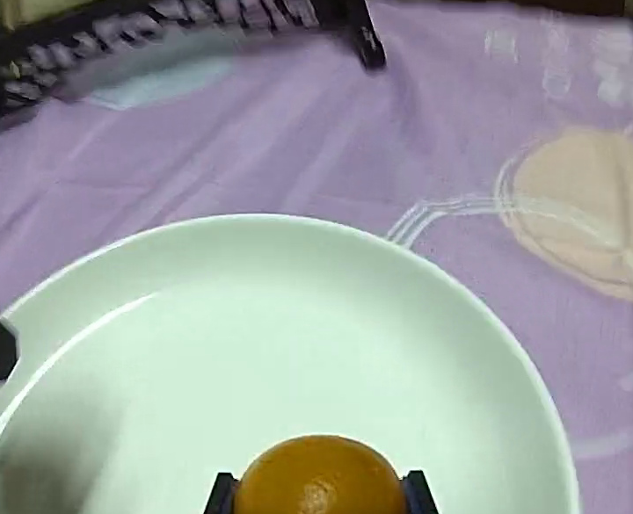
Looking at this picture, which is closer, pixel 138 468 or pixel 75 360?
pixel 138 468

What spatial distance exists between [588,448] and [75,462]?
0.672 feet

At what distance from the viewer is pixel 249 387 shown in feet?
0.687

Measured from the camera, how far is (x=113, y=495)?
182 mm

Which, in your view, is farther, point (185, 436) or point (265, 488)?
point (185, 436)

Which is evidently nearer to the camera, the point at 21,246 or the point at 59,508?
the point at 59,508

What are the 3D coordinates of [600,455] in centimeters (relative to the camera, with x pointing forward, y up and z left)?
(17.5, -7.2, -10.9)

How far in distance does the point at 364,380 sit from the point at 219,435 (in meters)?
0.060

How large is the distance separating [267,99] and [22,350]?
0.261 m

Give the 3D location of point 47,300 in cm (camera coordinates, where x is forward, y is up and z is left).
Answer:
(22.7, -1.6, 12.3)

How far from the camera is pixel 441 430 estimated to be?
0.595 ft

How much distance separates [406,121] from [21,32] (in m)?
0.345

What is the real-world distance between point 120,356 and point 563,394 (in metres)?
0.189

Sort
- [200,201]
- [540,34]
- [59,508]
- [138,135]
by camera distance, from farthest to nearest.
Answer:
[540,34]
[138,135]
[200,201]
[59,508]

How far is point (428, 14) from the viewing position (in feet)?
1.646

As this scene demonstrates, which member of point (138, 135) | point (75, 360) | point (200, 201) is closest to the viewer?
point (75, 360)

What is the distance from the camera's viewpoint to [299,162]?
330mm

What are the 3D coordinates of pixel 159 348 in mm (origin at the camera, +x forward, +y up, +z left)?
(226, -38, 68)

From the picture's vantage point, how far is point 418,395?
193 mm

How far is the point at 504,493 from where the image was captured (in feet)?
0.510

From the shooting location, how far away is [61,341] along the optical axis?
0.226 metres

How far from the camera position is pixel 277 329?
22.4 centimetres

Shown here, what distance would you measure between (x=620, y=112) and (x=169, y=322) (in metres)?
0.344
